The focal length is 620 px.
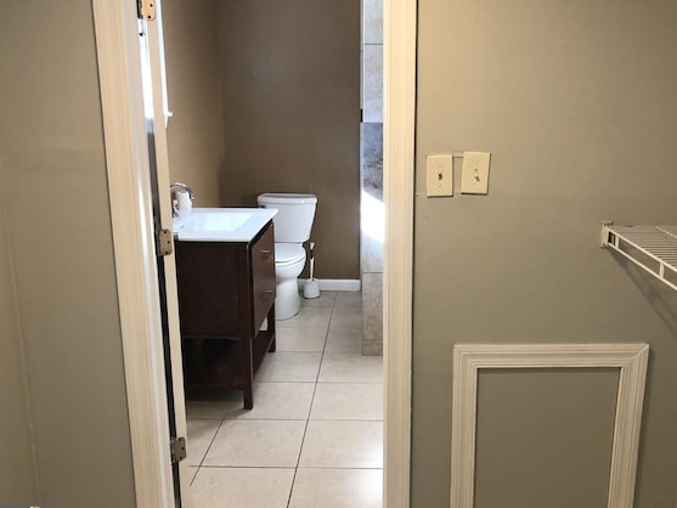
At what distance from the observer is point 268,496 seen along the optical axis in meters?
2.34

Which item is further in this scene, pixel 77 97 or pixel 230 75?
pixel 230 75

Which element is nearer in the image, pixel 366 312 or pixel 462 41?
pixel 462 41

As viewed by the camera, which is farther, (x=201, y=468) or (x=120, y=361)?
(x=201, y=468)

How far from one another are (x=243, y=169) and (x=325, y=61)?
1.01 metres

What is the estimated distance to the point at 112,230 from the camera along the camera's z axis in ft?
6.10

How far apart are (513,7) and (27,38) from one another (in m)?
1.37

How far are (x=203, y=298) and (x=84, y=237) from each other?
3.17ft

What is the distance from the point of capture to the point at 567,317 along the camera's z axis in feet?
6.09

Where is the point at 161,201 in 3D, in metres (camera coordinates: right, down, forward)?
(-0.57, -0.17, 1.98)

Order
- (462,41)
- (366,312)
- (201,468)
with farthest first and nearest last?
(366,312), (201,468), (462,41)

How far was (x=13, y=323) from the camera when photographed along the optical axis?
1931 mm

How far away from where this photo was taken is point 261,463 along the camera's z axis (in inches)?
101

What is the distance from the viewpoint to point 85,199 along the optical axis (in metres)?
1.85

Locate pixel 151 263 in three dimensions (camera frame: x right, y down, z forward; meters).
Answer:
(-0.58, 0.03, 1.91)

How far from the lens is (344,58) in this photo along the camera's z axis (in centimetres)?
449

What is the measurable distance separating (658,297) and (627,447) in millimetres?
489

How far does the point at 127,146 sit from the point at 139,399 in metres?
0.79

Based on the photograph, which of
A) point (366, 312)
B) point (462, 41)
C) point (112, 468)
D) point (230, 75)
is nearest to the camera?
point (462, 41)

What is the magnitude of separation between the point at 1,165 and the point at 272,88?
2960mm

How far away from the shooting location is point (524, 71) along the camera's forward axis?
1.71 m

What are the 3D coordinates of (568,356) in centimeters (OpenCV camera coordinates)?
(70, 31, 188)

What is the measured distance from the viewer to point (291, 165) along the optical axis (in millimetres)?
4697
